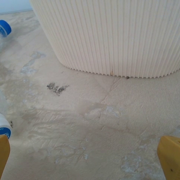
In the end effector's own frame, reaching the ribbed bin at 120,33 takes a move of 1.4 in to the right, 2.2 in up and 3.4 in forward.
